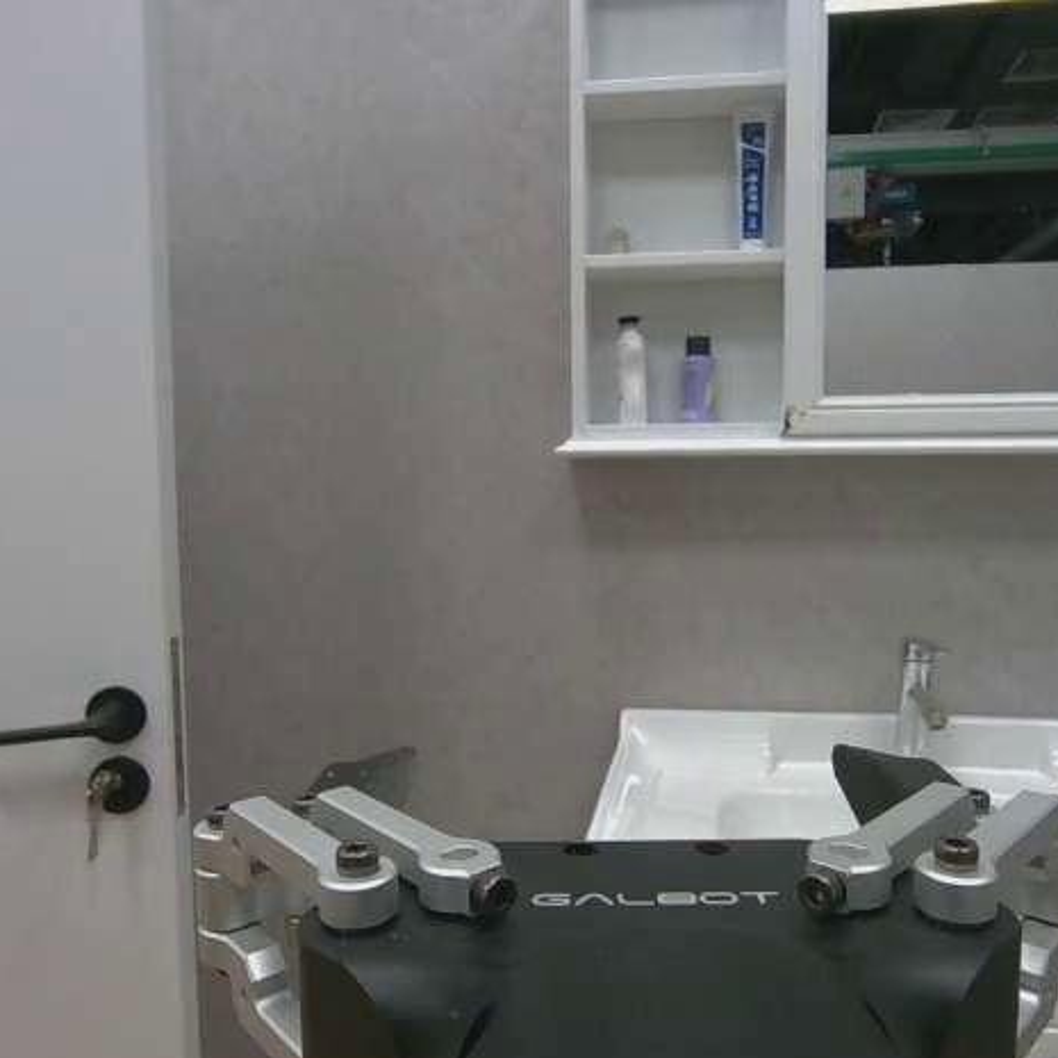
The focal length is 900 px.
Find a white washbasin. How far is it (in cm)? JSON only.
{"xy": [695, 774], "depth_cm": 123.0}
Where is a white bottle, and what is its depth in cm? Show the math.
Location: (629, 342)
Opposite edges: (632, 317), (632, 424)
Size in the image = 424 - 317 = 107 px
Real size: about 14.5 cm
Distance = focal length * real size / size in the image = 900 * 14.5 / 107 = 122.0 cm
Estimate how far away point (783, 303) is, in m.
1.144
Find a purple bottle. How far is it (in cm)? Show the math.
Location: (699, 369)
Opposite edges: (697, 335), (697, 422)
Size in the image = 422 - 335 = 87 px
Real size: about 11.9 cm
Distance = focal length * real size / size in the image = 900 * 11.9 / 87 = 123.1 cm
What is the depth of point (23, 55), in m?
0.745
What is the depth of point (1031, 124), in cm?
109.3
